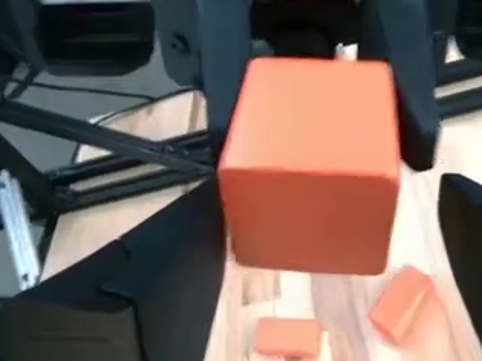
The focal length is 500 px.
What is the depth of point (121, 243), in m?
0.074
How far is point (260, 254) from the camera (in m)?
0.097
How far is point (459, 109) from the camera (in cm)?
60.0
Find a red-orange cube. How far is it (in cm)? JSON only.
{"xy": [309, 161], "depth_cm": 8.4}
